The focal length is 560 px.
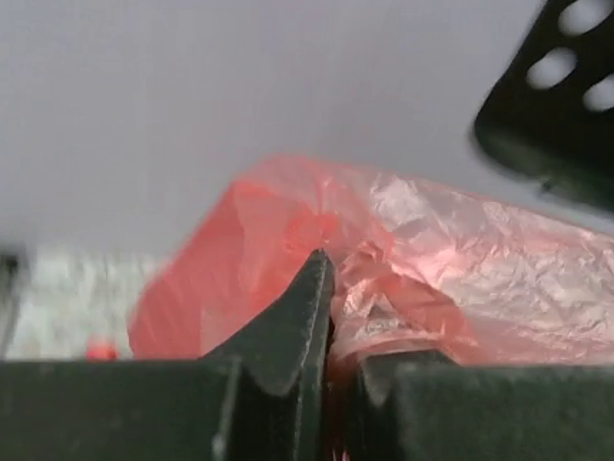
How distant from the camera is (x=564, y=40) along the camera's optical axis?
351mm

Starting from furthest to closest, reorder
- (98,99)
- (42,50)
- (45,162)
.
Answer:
1. (45,162)
2. (98,99)
3. (42,50)

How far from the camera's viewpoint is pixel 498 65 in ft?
1.992

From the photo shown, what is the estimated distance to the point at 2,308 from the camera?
2.417 ft

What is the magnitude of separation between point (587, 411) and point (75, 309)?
30.49 inches

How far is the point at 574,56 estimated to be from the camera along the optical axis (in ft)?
1.164

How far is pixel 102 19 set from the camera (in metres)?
0.530

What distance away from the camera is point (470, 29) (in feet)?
1.864

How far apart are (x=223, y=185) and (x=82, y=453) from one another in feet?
2.262

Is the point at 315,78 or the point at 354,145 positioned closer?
the point at 315,78

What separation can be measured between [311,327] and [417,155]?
634 millimetres

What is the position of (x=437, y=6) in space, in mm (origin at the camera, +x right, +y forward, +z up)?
(131, 546, 226)

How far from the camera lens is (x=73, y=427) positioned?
33 mm

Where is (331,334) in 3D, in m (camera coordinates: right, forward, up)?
(0.004, 0.098, -0.018)

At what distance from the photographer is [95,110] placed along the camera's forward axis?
0.609 meters

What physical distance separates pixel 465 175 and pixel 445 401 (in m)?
0.739

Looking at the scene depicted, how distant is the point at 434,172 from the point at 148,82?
0.370 m

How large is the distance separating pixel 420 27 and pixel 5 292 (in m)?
0.616

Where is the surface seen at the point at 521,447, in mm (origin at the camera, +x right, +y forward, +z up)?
(12, 31, -12)

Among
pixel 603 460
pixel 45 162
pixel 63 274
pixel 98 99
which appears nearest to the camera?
pixel 603 460

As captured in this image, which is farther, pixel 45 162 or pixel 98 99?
pixel 45 162

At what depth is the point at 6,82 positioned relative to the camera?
0.572 metres

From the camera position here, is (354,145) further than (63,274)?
No
